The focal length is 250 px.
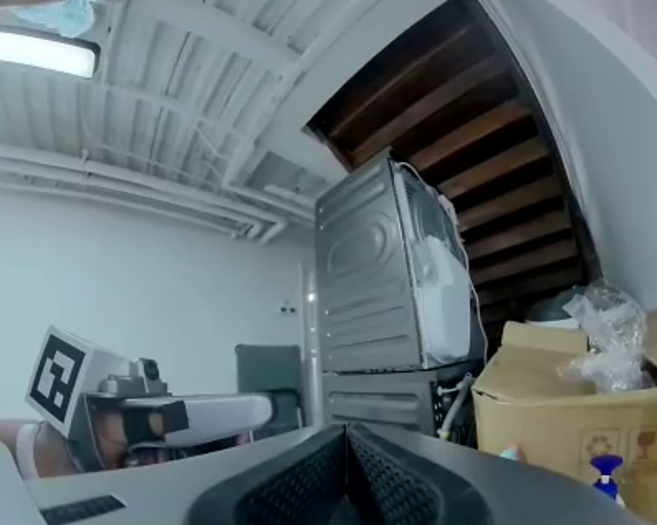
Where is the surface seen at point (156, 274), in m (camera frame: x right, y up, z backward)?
(-1.477, -0.065, -1.966)

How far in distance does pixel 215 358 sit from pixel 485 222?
7.850 feet

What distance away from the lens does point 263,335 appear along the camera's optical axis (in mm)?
2313

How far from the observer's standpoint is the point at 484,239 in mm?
1738

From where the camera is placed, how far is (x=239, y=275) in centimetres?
239.8

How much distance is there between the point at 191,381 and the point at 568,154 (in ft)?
10.80

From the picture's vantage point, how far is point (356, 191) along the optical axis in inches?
40.61

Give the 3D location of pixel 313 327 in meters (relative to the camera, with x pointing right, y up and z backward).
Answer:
(-0.165, -0.679, -2.588)

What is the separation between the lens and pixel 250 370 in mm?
1940

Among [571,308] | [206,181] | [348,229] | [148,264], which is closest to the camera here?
[571,308]

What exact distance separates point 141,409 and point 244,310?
90.62 inches

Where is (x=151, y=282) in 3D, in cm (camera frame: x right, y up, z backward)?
(-149.8, -13.1, -191.7)

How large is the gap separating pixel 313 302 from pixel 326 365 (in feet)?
5.76

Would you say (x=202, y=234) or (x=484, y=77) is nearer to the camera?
(x=484, y=77)

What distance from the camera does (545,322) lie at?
84.2cm

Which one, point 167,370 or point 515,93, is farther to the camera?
point 167,370

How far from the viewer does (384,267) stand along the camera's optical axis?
33.01 inches

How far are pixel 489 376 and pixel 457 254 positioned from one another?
0.69 meters

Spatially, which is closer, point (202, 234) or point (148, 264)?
point (148, 264)

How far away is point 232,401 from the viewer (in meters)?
0.15

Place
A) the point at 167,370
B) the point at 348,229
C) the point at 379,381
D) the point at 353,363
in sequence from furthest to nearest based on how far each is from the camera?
the point at 167,370
the point at 348,229
the point at 353,363
the point at 379,381

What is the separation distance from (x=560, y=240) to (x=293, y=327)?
2.52m

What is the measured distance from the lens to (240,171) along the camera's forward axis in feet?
6.24
